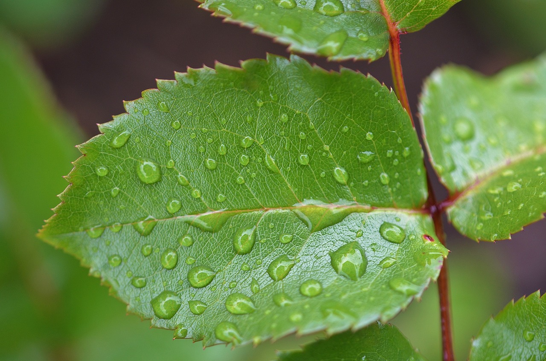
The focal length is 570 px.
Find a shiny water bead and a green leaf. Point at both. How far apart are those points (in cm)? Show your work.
Shiny water bead: pixel (349, 261), depth ≈ 7.1 cm
Green leaf: pixel (256, 203), depth ≈ 7.4 cm
Offset in the image plane ≈ 1.4 cm
Depth offset = 7.4 - 7.1 = 0.3 cm
Total distance = √(offset in the image plane² + depth offset²) = √(1.4² + 0.3²) = 1.4 cm
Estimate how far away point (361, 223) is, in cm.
7.5
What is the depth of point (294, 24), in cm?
7.0
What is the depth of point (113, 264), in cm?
7.1
